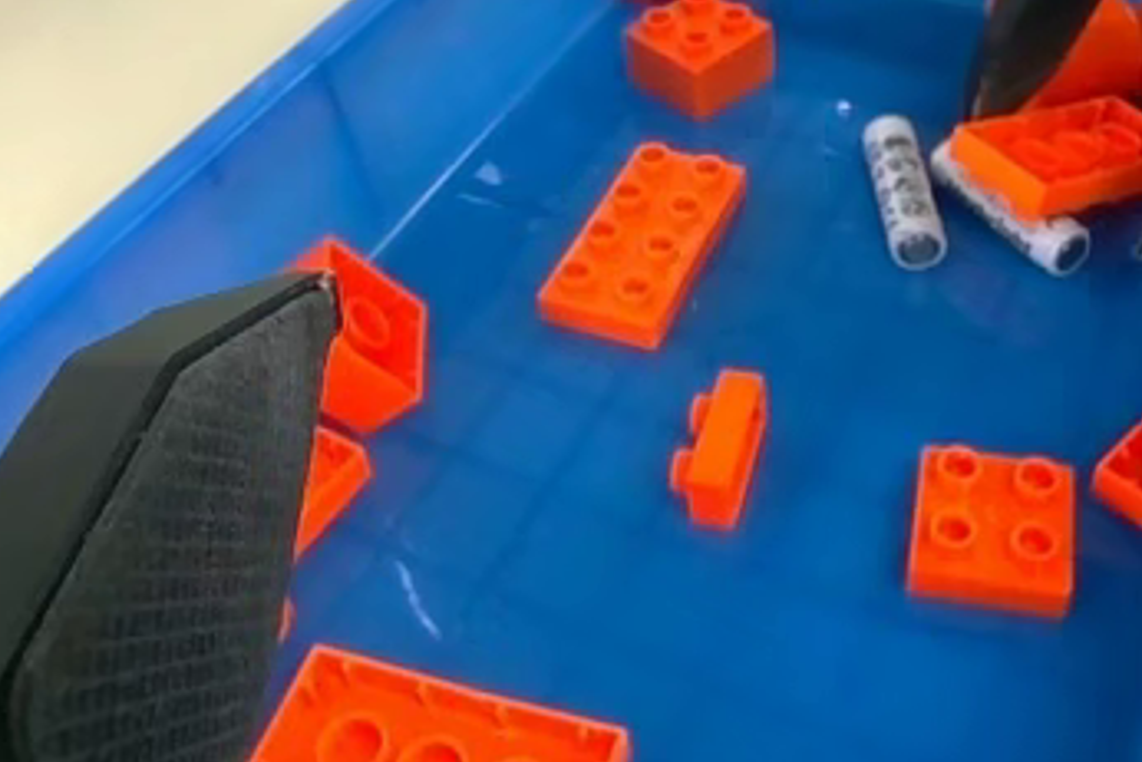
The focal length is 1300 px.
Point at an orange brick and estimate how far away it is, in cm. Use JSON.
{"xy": [991, 542], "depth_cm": 24.0}
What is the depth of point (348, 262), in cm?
28.5
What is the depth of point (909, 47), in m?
0.376
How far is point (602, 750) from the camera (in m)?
0.209
